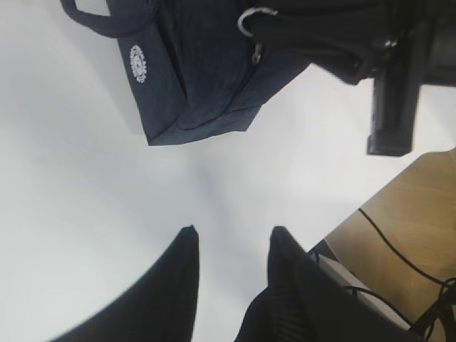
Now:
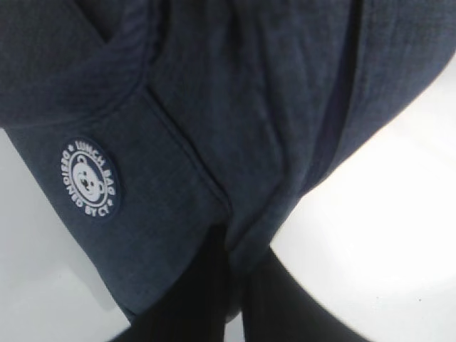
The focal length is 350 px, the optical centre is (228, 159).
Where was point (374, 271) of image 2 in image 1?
[289, 179]
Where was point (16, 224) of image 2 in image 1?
[106, 103]
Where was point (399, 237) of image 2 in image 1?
[311, 166]
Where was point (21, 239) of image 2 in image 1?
[108, 112]
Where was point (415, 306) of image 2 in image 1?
[306, 203]
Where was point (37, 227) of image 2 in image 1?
[116, 108]
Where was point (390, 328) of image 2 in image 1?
[288, 209]
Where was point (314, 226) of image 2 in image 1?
[263, 147]
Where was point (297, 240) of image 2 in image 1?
[251, 151]
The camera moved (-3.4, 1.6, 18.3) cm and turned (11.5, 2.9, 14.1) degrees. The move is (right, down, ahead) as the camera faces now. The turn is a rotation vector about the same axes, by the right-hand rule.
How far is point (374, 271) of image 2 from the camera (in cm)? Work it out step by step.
Same point in image 1: (289, 179)
Lens distortion: small
With the camera's turn undone = (289, 179) rotated by (-11.5, -2.9, -14.1) degrees = (284, 236)
Disparity in x = 284 - 374 = -90 px
Pixels from centre = 284 - 228 = 56 px
Depth = (focal length · move right - pixels from centre · move ahead) / disparity = (350 · (-3.4) - 56 · 18.3) / (-90) = (-1190 - 1024.8) / (-90) = -2214.8 / (-90) = 24.6 cm
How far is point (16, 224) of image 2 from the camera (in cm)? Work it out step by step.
Same point in image 1: (106, 103)
Lens distortion: small
With the camera's turn undone = (106, 103) rotated by (-11.5, -2.9, -14.1) degrees = (85, 207)
Disparity in x = 85 - 16 = 69 px
Pixels from centre = 85 - 228 = -143 px
Depth = (focal length · move right - pixels from centre · move ahead) / disparity = (350 · (-3.4) - (-143) · 18.3) / 69 = (-1190 - (-2616.9)) / 69 = 1426.9 / 69 = 20.7 cm
